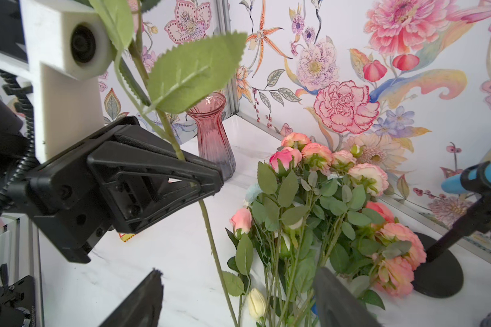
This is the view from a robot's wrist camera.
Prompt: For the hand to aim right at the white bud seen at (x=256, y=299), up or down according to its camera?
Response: Down.

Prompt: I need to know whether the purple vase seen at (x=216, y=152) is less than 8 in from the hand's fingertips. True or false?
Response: False.

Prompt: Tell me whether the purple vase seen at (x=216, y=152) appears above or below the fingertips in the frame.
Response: Above.

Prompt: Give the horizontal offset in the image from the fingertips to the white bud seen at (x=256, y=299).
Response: Right by 1.3 in.

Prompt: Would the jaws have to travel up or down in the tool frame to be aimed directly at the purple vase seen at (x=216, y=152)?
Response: Down.

